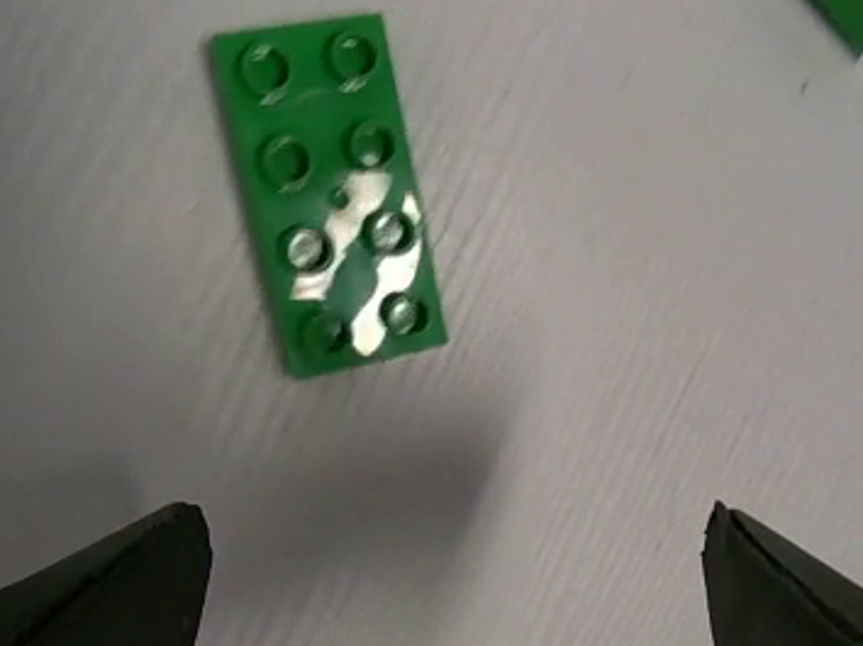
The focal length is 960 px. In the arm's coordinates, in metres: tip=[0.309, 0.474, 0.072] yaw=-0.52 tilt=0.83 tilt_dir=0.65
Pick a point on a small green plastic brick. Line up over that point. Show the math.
Small green plastic brick: pixel (305, 88)
Spot straight below the gripper: (364, 465)
Offset right in the picture ≈ -0.013 m
Offset up in the picture ≈ 0.072 m
Picture right, in the arm's axes = (cos(yaw), sin(yaw)) = (cos(-0.52), sin(-0.52)) = (0.868, -0.497)
Picture up, in the arm's axes = (-sin(yaw), cos(yaw)) = (0.497, 0.868)
Move = offset right · picture right + offset up · picture up = -0.013 · (0.868, -0.497) + 0.072 · (0.497, 0.868) = (0.024, 0.069) m
Goal = tip + move = (0.309, 0.474) + (0.024, 0.069) = (0.333, 0.543) m
Length of the move = √(0.024² + 0.069²) = 0.073 m
Already lined up (within 0.02 m)? 0.073 ≥ 0.02, so no
